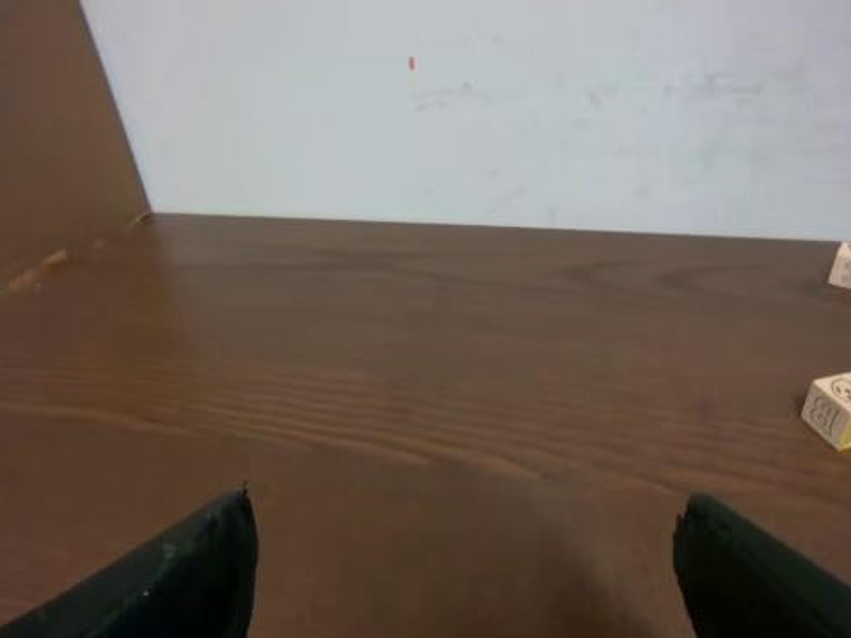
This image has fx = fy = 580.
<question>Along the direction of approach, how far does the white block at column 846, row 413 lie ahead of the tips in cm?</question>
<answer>Approx. 18.8 cm</answer>
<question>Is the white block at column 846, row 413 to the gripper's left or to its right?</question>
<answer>Right</answer>
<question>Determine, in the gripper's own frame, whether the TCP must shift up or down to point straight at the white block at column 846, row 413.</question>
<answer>Down</answer>
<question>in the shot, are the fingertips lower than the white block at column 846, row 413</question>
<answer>Yes</answer>
